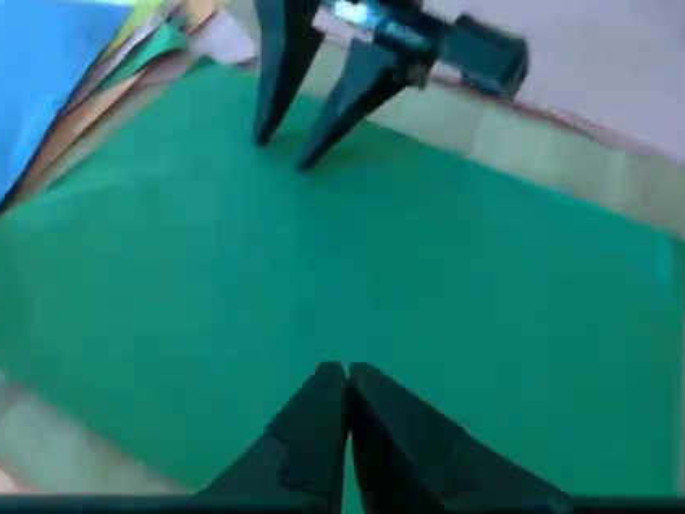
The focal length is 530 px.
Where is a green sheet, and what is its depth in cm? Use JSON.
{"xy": [201, 269], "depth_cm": 24.3}
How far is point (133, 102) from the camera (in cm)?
30.5
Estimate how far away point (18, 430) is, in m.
0.194
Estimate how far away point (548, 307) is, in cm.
24.8
